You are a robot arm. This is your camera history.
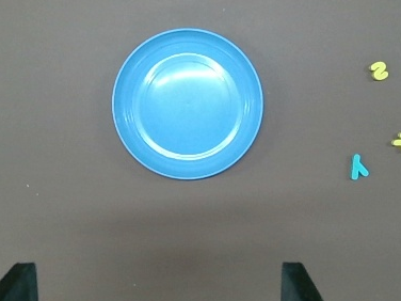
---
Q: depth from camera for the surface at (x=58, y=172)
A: 57.1 cm.
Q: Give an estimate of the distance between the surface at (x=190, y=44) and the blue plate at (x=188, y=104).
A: 8.0 cm.
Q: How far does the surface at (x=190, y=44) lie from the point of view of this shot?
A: 54.2 cm.
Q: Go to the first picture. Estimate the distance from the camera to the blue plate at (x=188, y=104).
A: 55.3 cm.
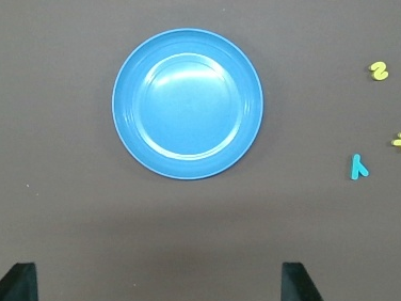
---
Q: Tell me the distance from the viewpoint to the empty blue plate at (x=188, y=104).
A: 55.3 cm.
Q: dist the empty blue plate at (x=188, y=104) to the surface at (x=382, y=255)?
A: 33.5 cm.
